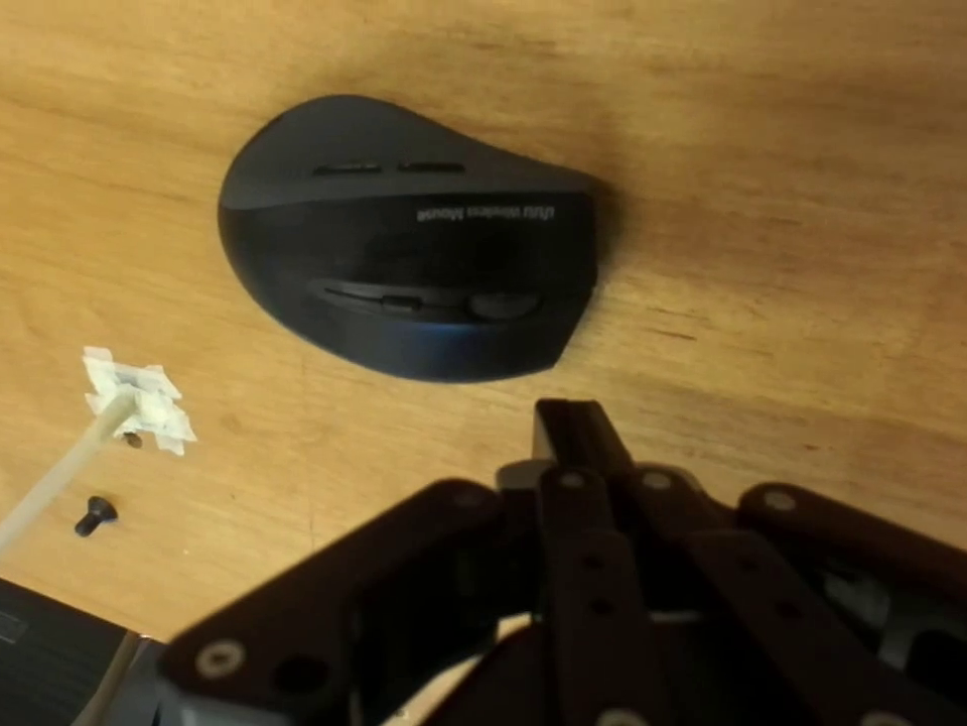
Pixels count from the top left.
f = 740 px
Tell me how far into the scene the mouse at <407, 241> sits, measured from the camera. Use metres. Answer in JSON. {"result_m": 0.164}
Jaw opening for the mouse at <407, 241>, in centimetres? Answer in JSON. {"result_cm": 6.1}
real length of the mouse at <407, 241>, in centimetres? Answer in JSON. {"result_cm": 9.6}
